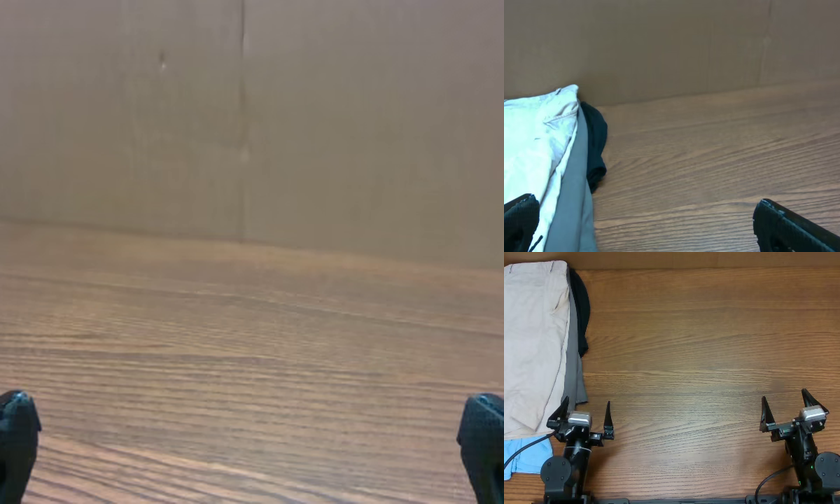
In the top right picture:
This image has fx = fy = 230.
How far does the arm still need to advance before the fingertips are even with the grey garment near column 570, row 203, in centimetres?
13.9 centimetres
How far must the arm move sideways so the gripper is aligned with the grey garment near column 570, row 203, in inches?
left 3.8 inches
